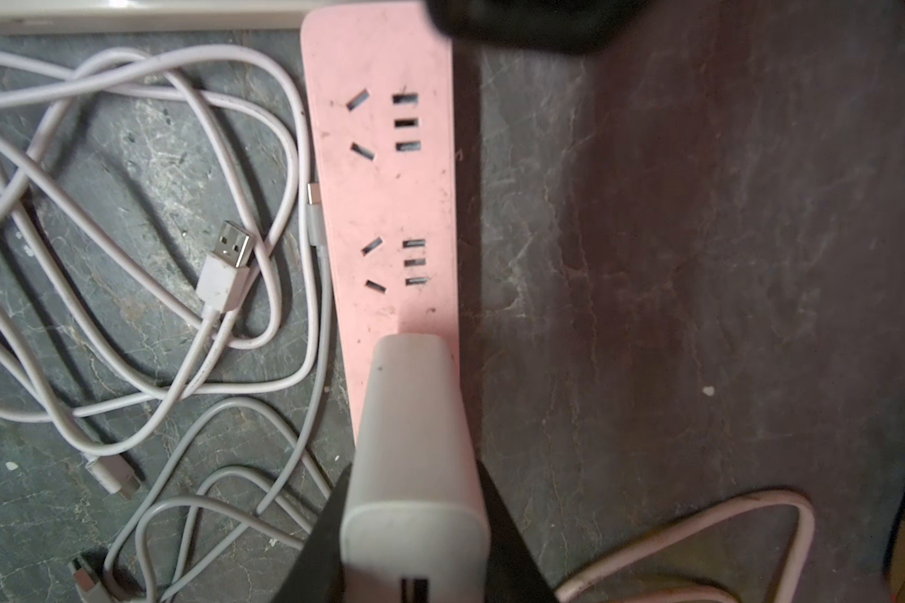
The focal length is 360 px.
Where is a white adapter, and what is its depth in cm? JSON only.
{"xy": [412, 403], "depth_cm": 8.4}
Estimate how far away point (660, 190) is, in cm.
15.5
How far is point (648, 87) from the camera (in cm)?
14.1
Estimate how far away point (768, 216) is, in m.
0.164
